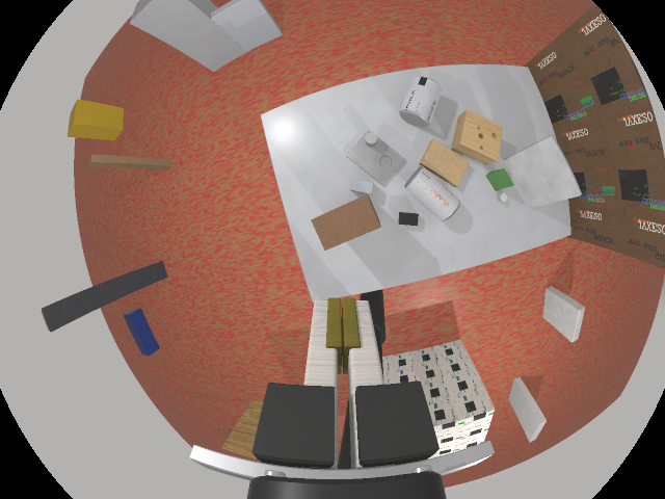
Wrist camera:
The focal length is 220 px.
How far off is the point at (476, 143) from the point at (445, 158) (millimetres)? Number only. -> 85
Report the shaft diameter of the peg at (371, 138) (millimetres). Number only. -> 27
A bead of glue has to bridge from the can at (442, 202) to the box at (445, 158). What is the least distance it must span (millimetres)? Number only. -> 9
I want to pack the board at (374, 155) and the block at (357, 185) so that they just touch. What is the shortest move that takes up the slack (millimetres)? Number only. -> 10
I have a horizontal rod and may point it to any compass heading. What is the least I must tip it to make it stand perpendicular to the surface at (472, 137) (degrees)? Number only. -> 90
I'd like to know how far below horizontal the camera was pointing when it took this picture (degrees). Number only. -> 74
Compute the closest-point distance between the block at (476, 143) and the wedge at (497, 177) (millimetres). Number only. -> 21
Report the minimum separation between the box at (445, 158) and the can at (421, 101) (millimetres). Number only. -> 32
